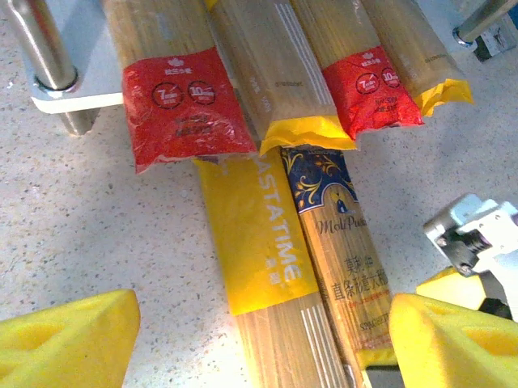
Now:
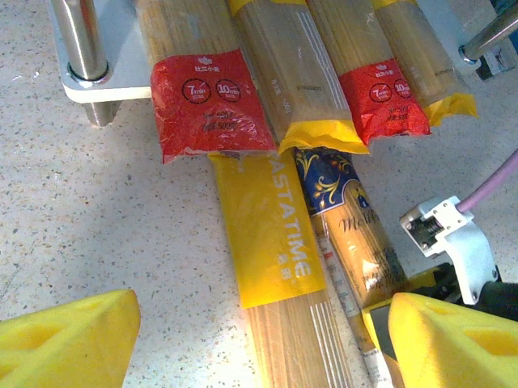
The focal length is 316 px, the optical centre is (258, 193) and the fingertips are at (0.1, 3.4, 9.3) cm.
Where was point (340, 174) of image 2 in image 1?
[323, 175]
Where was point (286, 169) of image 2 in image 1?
[272, 168]
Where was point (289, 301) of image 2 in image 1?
[279, 306]
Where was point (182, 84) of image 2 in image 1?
[152, 89]
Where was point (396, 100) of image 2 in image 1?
[384, 90]
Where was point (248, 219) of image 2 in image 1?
[234, 223]
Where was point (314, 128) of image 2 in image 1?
[296, 126]
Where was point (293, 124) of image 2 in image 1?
[273, 123]
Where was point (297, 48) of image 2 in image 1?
[276, 43]
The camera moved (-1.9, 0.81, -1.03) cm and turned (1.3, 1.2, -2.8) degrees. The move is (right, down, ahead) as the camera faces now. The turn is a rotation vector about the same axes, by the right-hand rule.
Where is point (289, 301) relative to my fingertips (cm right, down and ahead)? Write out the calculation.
In image 1: (279, 306)
Lens distortion: small
With the camera's turn undone = (279, 306) rotated by (-1.3, -1.2, 2.8) degrees = (267, 315)
Parallax in x = 267 - 289 = -22 px
Pixels from centre = 267 - 258 = 9 px
Depth = (focal length × move right - pixels from centre × move ahead) / parallax = (316 × (-1.9) - 9 × (-1.03)) / (-22) = (-600.4 - (-9.27)) / (-22) = -591.13 / (-22) = 26.9 cm
Right of the camera = (x - centre x) × depth / focal length = (289 - 258) × 26.9 / 316 = 2.6 cm
Down from the camera = (y - centre y) × depth / focal length = (301 - 193) × 26.9 / 316 = 9.2 cm
Offset = (right, down, depth) - fingertips = (2.6, 9.2, 26.9) - (0.1, 3.4, 9.3) = (2.5, 5.8, 17.6) cm
Would closing now pinch that exact spot? no
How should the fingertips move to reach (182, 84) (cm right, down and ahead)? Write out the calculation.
In image 1: (152, 89)
Lens distortion: small
With the camera's turn undone = (152, 89) rotated by (-1.3, -1.2, 2.8) degrees = (150, 91)
Parallax in x = 150 - 182 = -32 px
Pixels from centre = 150 - 258 = -108 px
Depth = (focal length × move right - pixels from centre × move ahead) / parallax = (316 × (-1.9) - (-108) × (-1.03)) / (-32) = (-600.4 - 111.24) / (-32) = -711.64 / (-32) = 22.2 cm
Right of the camera = (x - centre x) × depth / focal length = (182 - 258) × 22.2 / 316 = -5.3 cm
Down from the camera = (y - centre y) × depth / focal length = (84 - 193) × 22.2 / 316 = -7.7 cm
Offset = (right, down, depth) - fingertips = (-5.3, -7.7, 22.2) - (0.1, 3.4, 9.3) = (-5.4, -11.1, 12.9) cm
Would closing now pinch that exact spot? no
